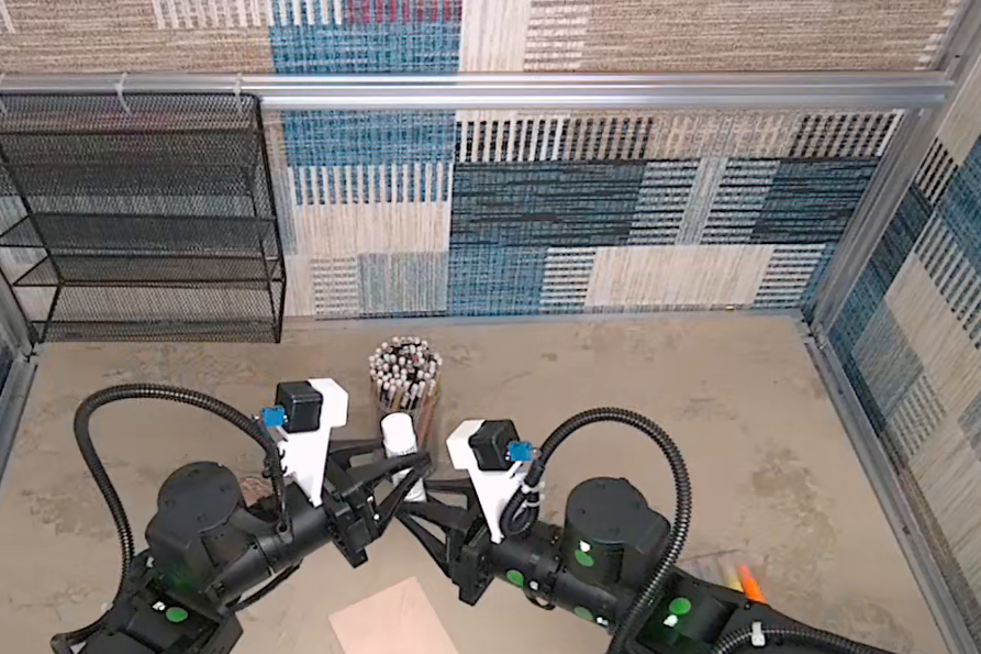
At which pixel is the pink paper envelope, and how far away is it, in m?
(400, 650), 0.913 m
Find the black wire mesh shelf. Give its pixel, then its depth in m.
(109, 218), 1.114 m
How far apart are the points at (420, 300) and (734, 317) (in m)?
0.473
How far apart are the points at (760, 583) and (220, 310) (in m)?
0.809
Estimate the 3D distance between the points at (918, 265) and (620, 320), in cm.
38.1
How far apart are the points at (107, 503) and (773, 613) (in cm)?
48.8
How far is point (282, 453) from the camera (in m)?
0.623
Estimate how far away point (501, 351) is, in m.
1.195
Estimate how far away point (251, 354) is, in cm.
119.2
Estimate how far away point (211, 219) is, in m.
1.128
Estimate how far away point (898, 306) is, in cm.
108.6
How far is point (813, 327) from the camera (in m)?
1.253
